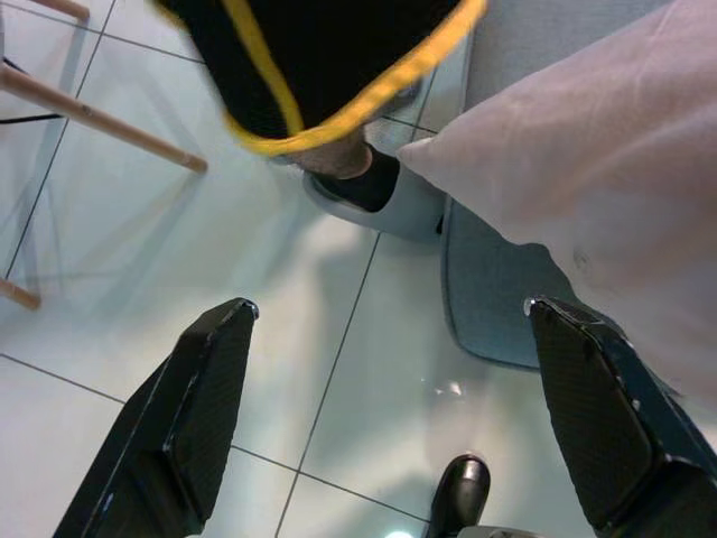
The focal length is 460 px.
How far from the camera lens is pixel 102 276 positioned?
2.655 feet

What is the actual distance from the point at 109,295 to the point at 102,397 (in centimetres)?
17.4

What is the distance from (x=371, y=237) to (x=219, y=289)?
0.272m

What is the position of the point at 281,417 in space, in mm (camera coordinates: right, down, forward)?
(-128, 240, 731)

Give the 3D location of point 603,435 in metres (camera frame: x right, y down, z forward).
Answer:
(0.041, 0.028, 0.077)

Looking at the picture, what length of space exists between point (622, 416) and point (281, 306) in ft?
2.328

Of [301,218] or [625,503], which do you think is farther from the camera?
[301,218]

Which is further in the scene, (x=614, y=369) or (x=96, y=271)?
(x=96, y=271)

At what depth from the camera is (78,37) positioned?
2.856 feet

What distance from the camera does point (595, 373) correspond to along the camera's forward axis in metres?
0.080

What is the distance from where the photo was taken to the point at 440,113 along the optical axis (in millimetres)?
769

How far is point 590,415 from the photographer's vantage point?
80 mm

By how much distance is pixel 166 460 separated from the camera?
6.7 cm

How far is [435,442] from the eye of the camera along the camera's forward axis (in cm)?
70.5

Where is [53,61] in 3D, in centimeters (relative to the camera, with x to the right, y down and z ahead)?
(-58.2, -39.0, 86.0)

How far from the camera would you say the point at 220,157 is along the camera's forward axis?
0.807 metres

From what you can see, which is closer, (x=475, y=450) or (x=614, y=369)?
(x=614, y=369)

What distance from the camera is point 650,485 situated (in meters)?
0.067

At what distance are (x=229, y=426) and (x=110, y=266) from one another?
2.745 feet

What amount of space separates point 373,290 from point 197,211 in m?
0.340

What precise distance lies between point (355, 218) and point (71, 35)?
666 mm
